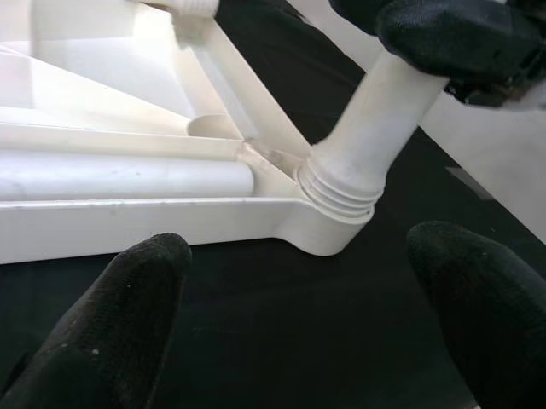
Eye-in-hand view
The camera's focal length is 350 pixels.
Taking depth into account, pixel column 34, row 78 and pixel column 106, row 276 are 7.1 inches apart.
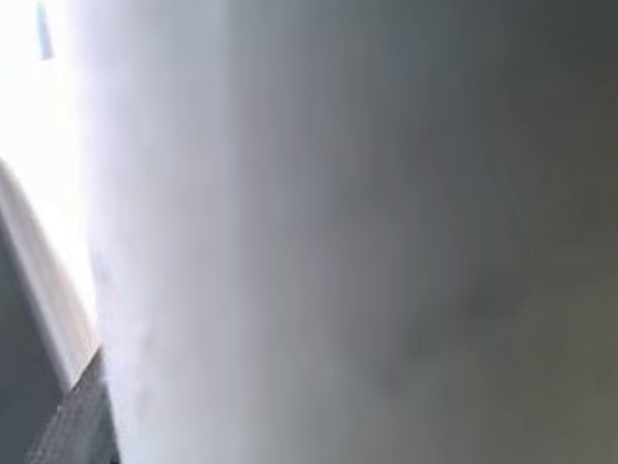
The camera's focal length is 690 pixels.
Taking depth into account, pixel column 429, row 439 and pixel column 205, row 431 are 0.7 inches apart.
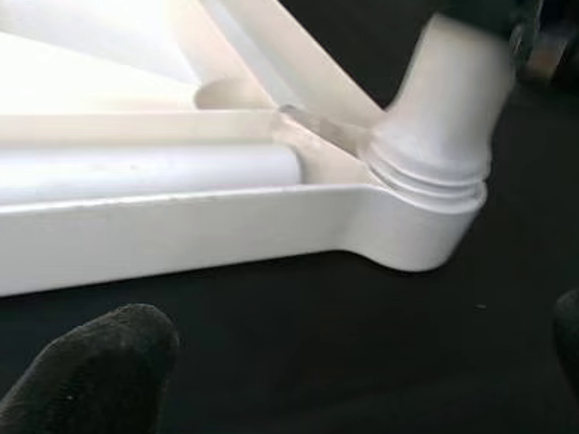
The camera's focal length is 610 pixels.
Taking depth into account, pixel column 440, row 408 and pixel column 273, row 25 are 9.4 inches apart.
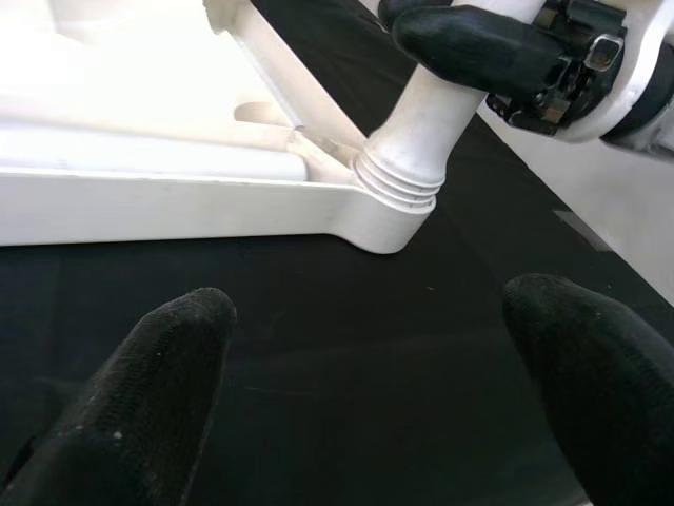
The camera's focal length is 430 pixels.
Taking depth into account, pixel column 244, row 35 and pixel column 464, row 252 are 10.6 inches apart.
